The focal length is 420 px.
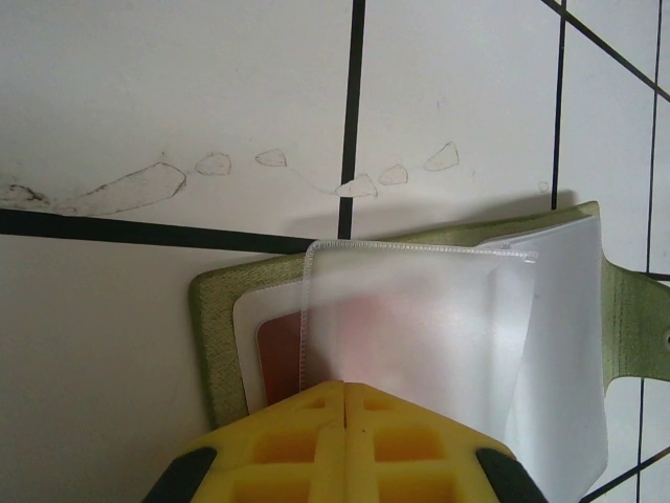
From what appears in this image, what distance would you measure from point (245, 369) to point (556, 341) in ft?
0.365

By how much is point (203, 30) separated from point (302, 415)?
0.249ft

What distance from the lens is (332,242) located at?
0.097 metres

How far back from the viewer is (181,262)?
80mm

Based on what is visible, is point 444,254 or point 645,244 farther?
point 645,244

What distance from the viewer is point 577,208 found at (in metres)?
0.155

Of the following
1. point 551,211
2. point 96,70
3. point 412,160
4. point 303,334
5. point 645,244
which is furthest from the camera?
point 645,244

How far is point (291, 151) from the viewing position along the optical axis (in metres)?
0.093

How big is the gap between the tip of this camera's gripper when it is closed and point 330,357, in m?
0.011

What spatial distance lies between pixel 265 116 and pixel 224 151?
1.3 centimetres

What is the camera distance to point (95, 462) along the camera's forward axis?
0.072 meters

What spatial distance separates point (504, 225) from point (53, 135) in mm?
119

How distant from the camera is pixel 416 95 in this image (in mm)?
115

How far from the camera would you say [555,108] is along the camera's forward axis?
158 millimetres

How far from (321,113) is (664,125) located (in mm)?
229

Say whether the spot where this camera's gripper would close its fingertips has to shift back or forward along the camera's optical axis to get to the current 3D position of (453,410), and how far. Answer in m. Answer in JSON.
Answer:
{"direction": "forward", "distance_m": 0.023}

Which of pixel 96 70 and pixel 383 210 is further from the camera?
pixel 383 210

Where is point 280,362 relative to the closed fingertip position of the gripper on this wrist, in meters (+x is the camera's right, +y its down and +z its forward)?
(-0.013, -0.011, -0.004)

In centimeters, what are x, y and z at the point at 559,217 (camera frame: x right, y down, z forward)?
(8.0, -1.3, 14.5)

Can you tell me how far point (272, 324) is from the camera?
0.089m

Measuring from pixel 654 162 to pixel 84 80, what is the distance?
0.262 meters

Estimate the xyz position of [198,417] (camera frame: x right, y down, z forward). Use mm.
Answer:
(-27, 33, 82)

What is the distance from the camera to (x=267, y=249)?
9.0cm

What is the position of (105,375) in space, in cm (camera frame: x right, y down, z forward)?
(-4.0, 2.1, 7.2)

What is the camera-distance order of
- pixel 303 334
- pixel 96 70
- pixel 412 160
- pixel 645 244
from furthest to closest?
pixel 645 244 > pixel 412 160 > pixel 303 334 > pixel 96 70

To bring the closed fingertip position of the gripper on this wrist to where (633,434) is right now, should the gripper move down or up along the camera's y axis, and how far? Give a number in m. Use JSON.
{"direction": "down", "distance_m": 0.058}

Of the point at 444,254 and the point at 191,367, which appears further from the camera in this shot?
the point at 444,254
